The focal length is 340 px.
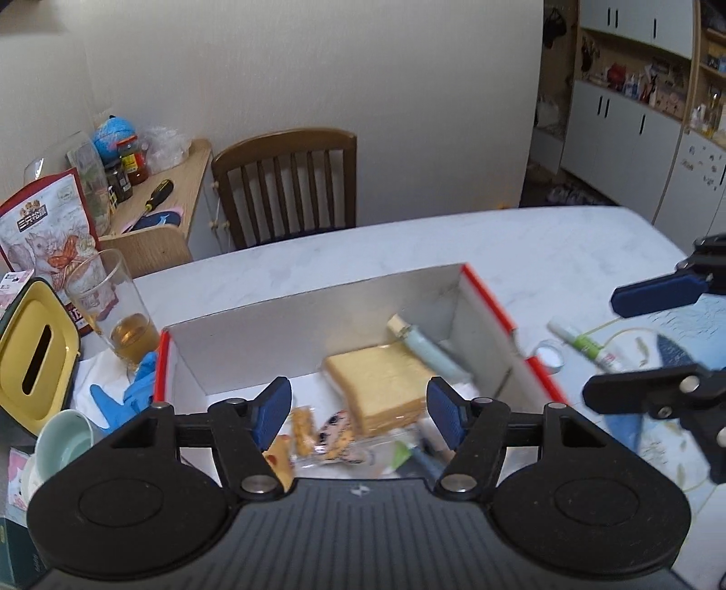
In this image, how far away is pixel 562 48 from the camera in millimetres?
1869

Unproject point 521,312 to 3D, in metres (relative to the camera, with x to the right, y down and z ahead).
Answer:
(0.207, 0.013, 0.403)

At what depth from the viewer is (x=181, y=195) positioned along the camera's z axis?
0.646 metres

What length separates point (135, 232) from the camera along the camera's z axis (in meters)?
0.453

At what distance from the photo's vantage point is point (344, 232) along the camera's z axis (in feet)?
1.774

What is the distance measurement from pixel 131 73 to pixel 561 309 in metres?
1.201

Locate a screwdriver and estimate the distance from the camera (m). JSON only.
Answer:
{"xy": [157, 193], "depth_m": 0.614}

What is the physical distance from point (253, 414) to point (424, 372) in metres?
0.213

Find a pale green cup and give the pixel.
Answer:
[64,443]

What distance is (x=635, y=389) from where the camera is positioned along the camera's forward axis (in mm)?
89

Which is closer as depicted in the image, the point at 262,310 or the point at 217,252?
the point at 262,310

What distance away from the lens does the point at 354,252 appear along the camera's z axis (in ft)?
1.650

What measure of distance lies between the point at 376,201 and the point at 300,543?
127.9 cm

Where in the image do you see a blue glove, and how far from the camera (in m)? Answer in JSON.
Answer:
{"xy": [132, 390], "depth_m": 0.279}

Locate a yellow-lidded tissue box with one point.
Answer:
(34, 354)

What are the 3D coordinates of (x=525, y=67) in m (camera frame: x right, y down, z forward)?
(0.658, -0.936, 0.995)

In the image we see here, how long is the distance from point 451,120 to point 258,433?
4.225ft

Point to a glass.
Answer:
[114,313]

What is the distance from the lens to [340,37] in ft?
2.646

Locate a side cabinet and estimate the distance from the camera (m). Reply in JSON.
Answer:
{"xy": [182, 182], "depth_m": 0.709}

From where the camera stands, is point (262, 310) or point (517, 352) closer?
point (517, 352)

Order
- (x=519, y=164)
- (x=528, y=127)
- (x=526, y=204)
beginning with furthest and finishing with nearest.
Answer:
(x=526, y=204)
(x=519, y=164)
(x=528, y=127)

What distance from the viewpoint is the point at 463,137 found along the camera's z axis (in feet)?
3.817
